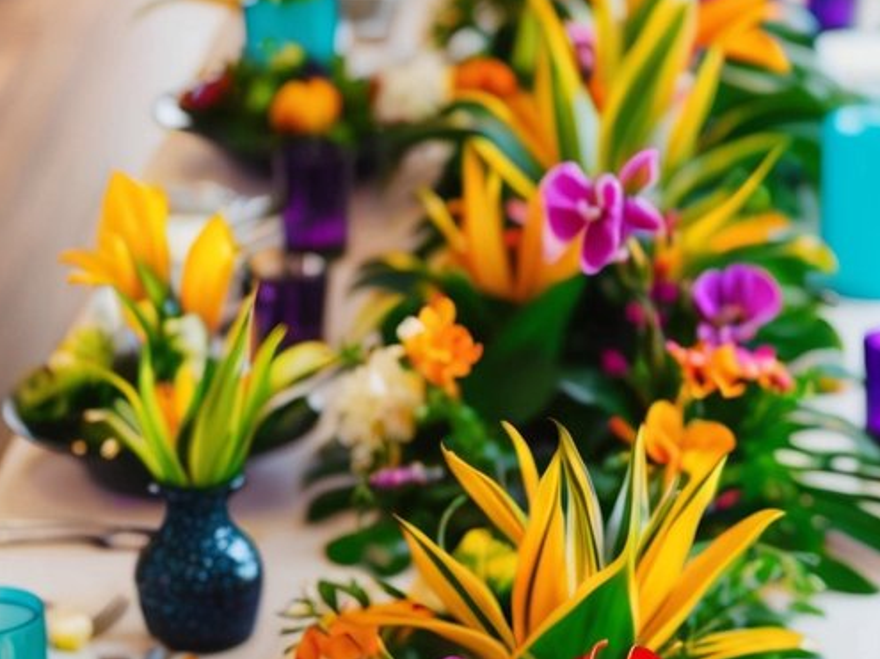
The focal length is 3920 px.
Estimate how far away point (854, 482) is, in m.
2.630
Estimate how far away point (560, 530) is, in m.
1.959
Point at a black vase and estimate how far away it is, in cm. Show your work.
Position in the image: (198, 572)
Opposite edges: (198, 485), (200, 649)
Apparent span = √((200 - 198)² + (649 - 485)²) = 164 px
True span ≈ 10.0 cm
Depth = focal length × true span / apparent span = 3920 × 10.0 / 164 = 239.0 cm
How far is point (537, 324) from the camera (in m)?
2.535
